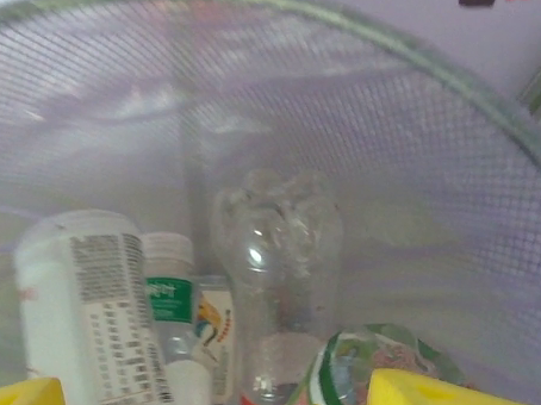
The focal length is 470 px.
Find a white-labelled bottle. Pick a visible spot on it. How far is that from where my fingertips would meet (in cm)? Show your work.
Where the fingertips would meet: pixel (215, 395), depth ≈ 9.3 cm
White-labelled bottle: pixel (91, 338), depth ≈ 21.4 cm
Forward = object depth - fingertip depth = 21.4 - 9.3 = 12.1 cm
Right of the fingertips ≈ -5.5 cm
Down from the fingertips ≈ 2.1 cm
Total distance = sqrt(forward^2 + right^2 + down^2) = sqrt(12.1^2 + (-5.5)^2 + 2.1^2) = 13.5 cm
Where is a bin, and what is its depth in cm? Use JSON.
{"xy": [130, 97], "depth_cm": 20.0}
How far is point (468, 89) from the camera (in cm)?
14.6
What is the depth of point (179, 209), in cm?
28.1
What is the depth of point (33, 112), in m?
0.194
